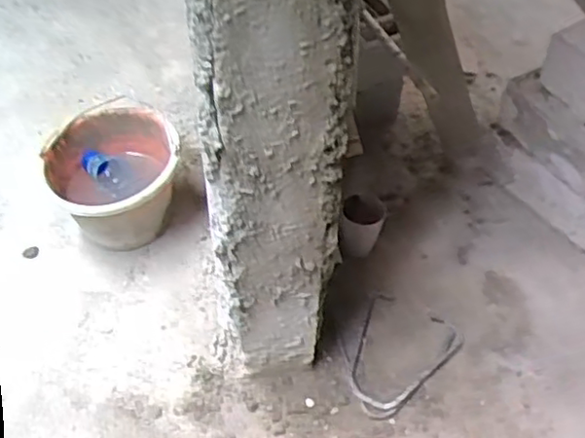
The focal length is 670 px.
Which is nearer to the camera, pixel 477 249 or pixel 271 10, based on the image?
pixel 271 10

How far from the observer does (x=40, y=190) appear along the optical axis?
1246 millimetres

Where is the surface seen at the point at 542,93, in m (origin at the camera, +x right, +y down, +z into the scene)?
(0.419, -0.209, 1.113)

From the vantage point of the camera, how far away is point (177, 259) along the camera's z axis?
1.143 metres

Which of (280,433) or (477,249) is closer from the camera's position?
(280,433)

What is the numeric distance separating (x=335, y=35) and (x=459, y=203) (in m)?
0.721

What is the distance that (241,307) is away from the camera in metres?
0.841

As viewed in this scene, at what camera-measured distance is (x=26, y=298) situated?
1.099 meters

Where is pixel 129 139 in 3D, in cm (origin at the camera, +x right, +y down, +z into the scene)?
(-28.3, -13.8, 117.2)

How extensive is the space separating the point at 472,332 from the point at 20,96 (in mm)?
1013

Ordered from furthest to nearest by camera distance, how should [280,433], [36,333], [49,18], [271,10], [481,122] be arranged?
1. [49,18]
2. [481,122]
3. [36,333]
4. [280,433]
5. [271,10]

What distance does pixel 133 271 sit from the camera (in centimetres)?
111.9

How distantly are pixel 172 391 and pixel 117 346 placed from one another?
0.391ft

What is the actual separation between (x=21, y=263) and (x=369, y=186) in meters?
0.618

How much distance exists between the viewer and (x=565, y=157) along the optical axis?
3.636ft

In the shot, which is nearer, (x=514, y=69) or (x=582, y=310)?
(x=582, y=310)

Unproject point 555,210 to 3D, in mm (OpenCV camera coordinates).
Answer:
(453, -14, 1146)

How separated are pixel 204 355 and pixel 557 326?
56.4 centimetres

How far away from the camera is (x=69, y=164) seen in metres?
1.165

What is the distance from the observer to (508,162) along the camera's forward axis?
1183 millimetres

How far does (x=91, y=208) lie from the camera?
1024mm

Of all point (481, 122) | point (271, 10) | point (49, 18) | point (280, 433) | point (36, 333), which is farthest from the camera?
point (49, 18)

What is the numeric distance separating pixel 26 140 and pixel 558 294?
3.372ft
